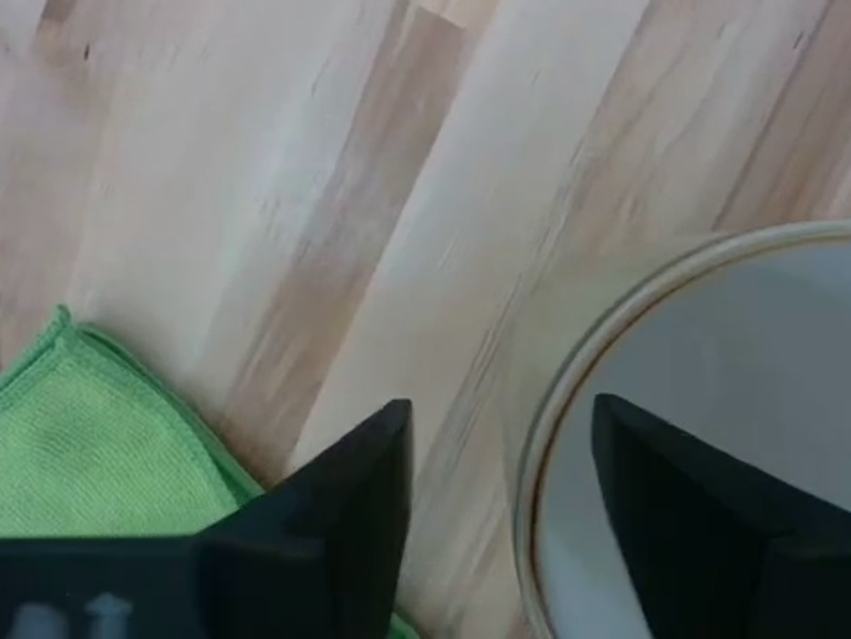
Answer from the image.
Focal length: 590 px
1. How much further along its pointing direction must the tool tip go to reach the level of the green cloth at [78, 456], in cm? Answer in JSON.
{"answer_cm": 6.7}
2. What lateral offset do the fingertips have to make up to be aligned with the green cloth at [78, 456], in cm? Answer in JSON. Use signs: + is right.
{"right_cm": -13.2}
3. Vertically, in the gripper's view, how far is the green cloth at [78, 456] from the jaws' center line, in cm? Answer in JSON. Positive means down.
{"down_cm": 5.2}
